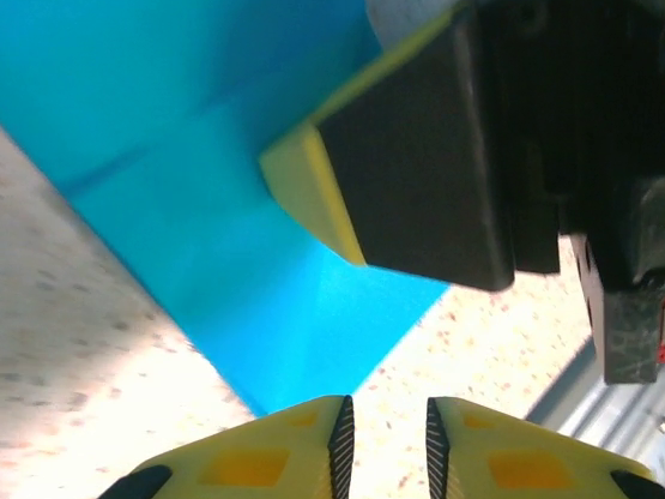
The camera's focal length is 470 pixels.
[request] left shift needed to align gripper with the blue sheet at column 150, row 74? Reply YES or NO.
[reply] YES
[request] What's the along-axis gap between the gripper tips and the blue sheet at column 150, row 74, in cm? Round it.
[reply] Around 5cm
